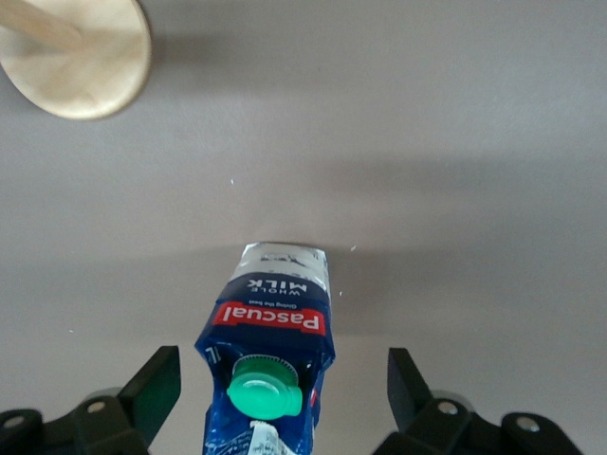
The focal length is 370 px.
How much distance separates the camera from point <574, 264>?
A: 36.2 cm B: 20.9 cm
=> A
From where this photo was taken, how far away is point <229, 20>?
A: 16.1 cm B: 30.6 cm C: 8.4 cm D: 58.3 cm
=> B
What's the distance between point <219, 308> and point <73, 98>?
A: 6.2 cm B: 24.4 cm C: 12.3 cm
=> B
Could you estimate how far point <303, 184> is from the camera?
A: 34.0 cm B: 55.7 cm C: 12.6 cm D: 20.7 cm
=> A
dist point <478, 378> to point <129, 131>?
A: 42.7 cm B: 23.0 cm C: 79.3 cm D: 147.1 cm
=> A
